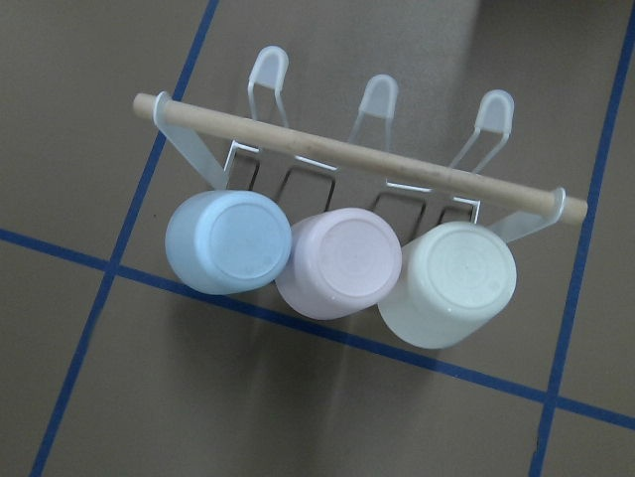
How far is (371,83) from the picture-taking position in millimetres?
272

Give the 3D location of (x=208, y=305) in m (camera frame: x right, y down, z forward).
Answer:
(-0.097, 0.061, 0.407)

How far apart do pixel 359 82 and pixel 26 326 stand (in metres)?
0.377

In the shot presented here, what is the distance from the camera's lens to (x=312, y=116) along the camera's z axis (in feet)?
1.428

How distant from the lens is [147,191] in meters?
0.425

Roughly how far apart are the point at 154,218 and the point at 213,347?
0.425 ft

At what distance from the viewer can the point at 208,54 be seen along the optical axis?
0.447 meters

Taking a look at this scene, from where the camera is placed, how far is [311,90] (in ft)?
1.443

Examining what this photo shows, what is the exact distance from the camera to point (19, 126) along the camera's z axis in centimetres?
43.7

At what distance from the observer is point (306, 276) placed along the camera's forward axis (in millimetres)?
252

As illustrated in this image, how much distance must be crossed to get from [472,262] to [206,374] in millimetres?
255

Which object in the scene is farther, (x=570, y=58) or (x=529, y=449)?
(x=570, y=58)

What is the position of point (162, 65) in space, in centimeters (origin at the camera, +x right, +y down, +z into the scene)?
(-15.2, -16.7, 44.6)

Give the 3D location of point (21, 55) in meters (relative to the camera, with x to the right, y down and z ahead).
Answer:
(-0.293, -0.179, 0.449)

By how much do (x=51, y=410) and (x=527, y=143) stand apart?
48.8cm

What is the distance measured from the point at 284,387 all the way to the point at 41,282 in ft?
0.779

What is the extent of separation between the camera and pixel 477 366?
0.395 meters

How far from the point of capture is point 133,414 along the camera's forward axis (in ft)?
1.287

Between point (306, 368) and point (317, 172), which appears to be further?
point (317, 172)

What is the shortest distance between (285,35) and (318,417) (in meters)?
0.357

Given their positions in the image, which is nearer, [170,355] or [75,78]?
[170,355]
